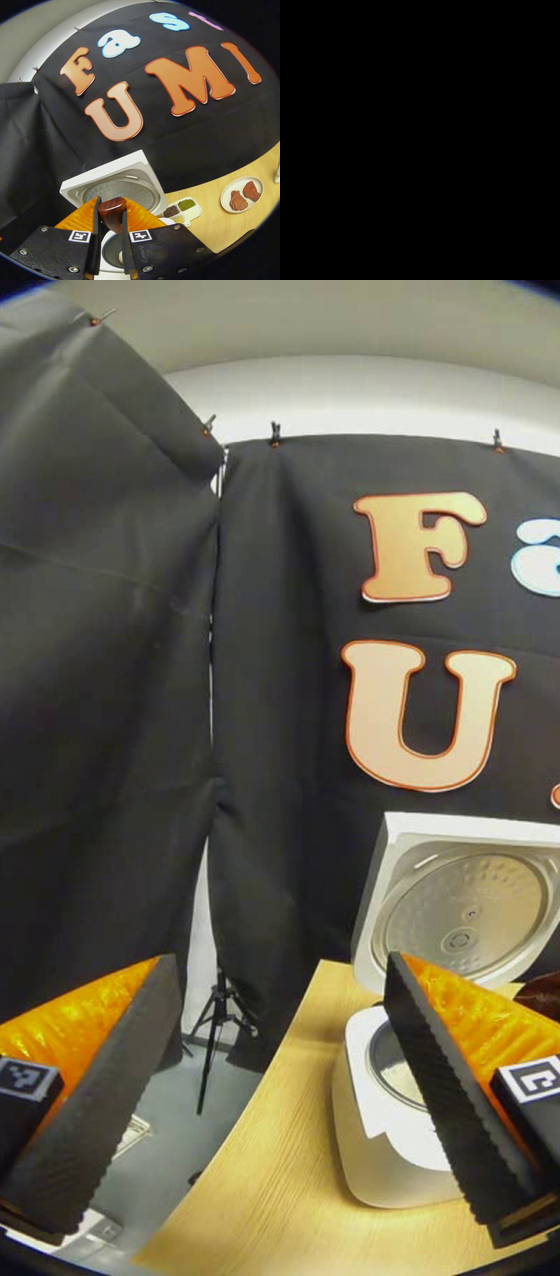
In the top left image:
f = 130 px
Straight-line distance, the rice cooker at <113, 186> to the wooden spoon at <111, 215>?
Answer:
7.0 in.
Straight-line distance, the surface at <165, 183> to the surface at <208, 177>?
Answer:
11.6 in.
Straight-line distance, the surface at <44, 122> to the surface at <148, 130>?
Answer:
28.9 in.
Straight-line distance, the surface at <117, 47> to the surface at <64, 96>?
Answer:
21.1 in.
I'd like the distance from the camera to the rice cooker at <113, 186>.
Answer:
10.5 in.
